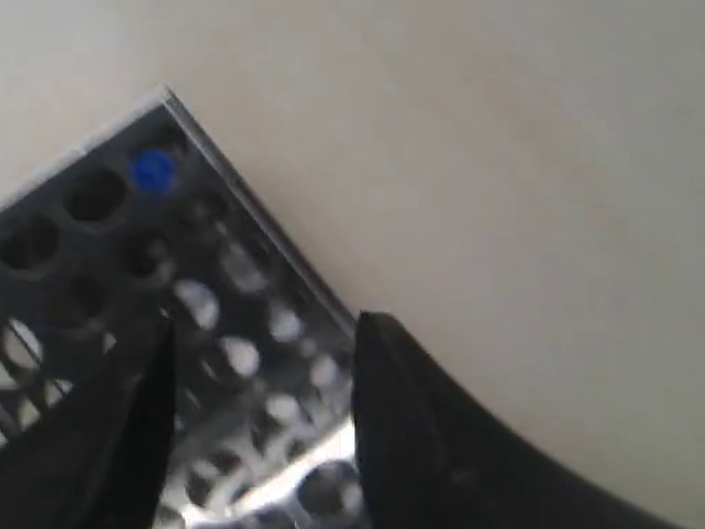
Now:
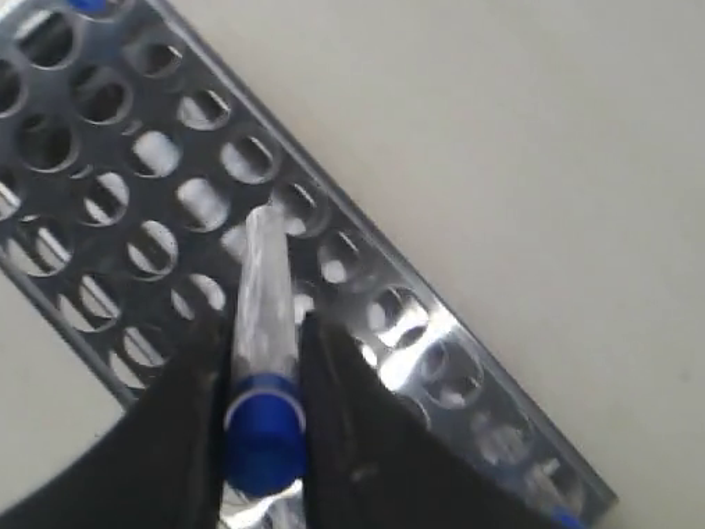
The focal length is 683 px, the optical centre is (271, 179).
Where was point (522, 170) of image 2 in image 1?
[569, 332]
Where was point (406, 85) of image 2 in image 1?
[451, 234]
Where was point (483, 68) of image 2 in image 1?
[531, 221]
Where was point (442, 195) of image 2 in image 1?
[485, 355]
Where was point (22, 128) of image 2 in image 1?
[58, 298]
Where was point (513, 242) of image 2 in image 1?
[558, 411]
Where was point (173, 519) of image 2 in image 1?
on the gripper
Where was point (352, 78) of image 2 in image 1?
[395, 223]
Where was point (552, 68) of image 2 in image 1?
[603, 226]
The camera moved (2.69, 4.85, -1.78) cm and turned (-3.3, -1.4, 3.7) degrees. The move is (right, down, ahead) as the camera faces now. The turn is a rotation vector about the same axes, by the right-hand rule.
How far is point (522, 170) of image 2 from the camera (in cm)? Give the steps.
In image 1: (569, 332)
Lens distortion: small
Without the rotation = (569, 332) rotated by (3.3, 1.4, -3.7) degrees = (594, 273)
Disparity in y = 273 - 170 = 103 px
Pixels from centre = 273 - 179 = 94 px
Depth = (focal length · move down - pixels from centre · move ahead) / disparity = (683 · 4.85 - 94 · (-1.78)) / 103 = (3312.55 - (-167.32)) / 103 = 3479.87 / 103 = 33.8 cm
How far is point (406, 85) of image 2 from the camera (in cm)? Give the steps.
In image 1: (451, 234)
Lens distortion: small
Without the rotation = (451, 234) rotated by (3.3, 1.4, -3.7) degrees = (470, 183)
Disparity in y = 183 - 85 = 98 px
Pixels from centre = 183 - 179 = 4 px
Depth = (focal length · move down - pixels from centre · move ahead) / disparity = (683 · 4.85 - 4 · (-1.78)) / 98 = (3312.55 - (-7.12)) / 98 = 3319.67 / 98 = 33.9 cm
